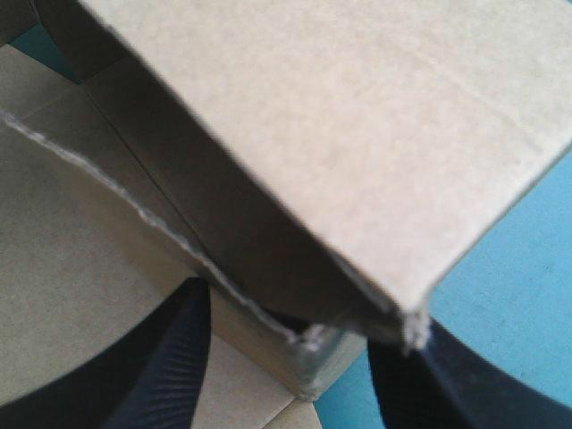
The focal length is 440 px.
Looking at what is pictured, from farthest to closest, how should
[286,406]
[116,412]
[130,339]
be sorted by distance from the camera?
[286,406] → [130,339] → [116,412]

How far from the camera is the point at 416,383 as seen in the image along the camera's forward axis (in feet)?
0.275

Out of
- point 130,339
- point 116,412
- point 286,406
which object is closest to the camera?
point 116,412

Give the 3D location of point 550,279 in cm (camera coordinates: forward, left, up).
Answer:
(25.7, -15.3, -4.9)

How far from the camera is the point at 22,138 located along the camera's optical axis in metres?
0.316

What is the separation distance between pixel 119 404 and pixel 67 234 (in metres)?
0.247

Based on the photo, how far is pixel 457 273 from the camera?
0.857 feet

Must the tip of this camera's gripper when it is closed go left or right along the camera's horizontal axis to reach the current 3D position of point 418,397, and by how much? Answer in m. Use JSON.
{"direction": "right", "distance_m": 0.023}

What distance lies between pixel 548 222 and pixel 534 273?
0.035 meters

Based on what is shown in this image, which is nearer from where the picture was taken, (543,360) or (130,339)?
(130,339)

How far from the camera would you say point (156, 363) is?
3.05 inches

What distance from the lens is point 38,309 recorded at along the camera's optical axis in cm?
26.4

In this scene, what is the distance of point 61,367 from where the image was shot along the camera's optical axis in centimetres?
24.9

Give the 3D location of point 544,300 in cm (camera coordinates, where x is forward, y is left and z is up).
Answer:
(25.2, -14.7, -6.0)

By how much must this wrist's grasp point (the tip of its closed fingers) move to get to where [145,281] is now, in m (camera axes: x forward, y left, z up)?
(0.145, 0.086, -0.020)

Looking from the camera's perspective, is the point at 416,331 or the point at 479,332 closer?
the point at 416,331

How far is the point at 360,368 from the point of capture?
0.240 meters

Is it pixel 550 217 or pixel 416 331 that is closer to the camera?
pixel 416 331

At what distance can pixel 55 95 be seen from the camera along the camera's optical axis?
31.2 cm

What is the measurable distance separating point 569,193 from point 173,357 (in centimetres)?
27.8

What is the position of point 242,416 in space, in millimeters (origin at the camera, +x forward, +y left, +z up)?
(231, 22, -116)

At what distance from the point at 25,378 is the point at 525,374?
0.895 feet

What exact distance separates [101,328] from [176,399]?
19.0 cm

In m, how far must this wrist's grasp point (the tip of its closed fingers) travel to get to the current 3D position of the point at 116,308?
0.175

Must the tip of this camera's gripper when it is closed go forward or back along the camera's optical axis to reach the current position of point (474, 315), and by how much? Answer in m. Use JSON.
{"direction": "forward", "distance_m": 0.128}

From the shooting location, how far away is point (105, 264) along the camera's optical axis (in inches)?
10.74

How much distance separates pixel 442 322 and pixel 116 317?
0.187 meters
